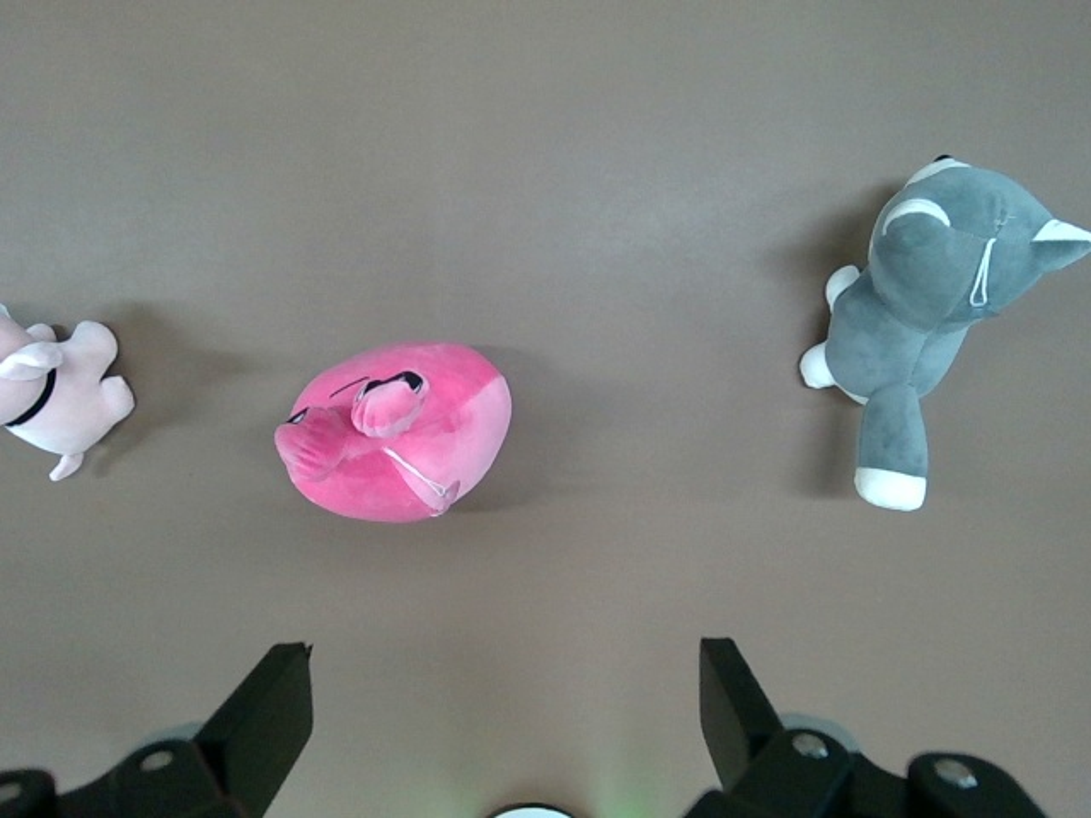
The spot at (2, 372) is 147 mm above the floor.
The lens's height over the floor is 618 mm.
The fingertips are 466 mm off the floor.
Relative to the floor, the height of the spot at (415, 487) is 136 mm.
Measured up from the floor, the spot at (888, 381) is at 87 mm.
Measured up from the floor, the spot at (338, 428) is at 167 mm.
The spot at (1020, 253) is 151 mm above the floor.
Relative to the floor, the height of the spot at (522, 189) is 0 mm.
